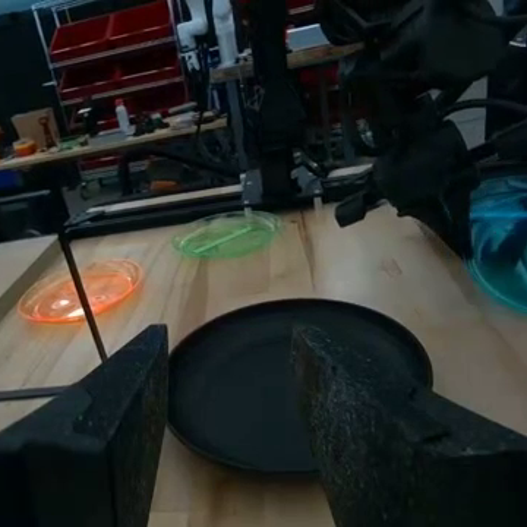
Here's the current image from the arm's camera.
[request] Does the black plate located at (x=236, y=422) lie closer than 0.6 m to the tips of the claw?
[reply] Yes.
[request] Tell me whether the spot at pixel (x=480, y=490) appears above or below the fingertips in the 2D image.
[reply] Below.
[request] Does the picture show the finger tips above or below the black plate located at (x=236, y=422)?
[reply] Above.
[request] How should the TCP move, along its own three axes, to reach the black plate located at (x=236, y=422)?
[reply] Right by 0.019 m, then down by 0.163 m, then forward by 0.183 m.
